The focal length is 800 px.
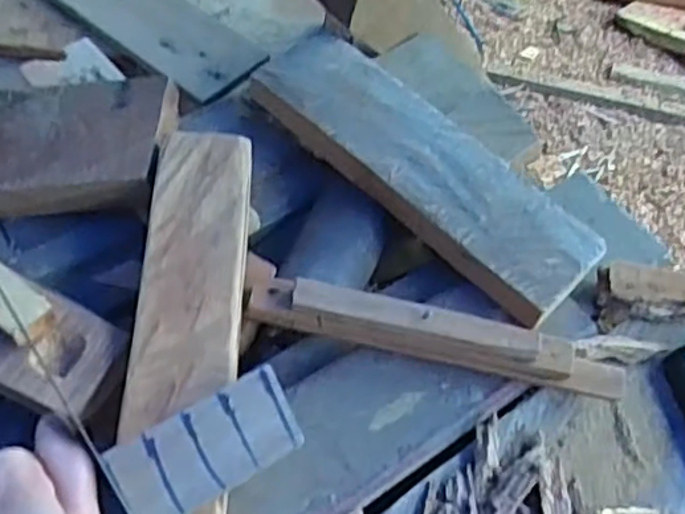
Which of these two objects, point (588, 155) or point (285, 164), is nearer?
point (285, 164)

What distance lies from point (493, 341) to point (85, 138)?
9.88 inches

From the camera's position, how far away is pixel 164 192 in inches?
16.74

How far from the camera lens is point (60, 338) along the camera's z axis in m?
0.403

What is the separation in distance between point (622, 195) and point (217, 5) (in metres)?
0.899

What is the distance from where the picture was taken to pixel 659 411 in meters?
0.417

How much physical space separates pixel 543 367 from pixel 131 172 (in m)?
0.240

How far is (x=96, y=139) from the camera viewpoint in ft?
1.482

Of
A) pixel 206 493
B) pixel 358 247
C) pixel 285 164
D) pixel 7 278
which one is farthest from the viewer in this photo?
pixel 285 164

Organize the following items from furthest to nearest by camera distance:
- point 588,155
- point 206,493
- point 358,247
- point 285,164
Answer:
point 588,155, point 285,164, point 358,247, point 206,493

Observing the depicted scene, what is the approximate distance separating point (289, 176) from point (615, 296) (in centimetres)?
20.7

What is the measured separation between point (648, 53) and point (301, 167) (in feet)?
4.019

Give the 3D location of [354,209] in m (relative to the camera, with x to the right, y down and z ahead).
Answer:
(0.007, -0.027, 0.465)

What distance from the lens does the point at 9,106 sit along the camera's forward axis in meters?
0.474

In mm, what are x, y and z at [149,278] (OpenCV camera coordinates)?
(-96, 11, 401)

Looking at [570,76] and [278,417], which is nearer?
[278,417]

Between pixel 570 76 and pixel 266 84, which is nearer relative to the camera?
pixel 266 84

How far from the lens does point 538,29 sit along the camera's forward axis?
1558 millimetres

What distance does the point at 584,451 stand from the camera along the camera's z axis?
1.324 feet

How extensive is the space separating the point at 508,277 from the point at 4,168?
0.927ft

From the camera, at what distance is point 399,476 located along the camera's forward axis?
39.0 cm

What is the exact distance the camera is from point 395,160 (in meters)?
0.455

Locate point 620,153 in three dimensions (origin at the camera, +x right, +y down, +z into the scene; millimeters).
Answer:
(487, -182, 1382)
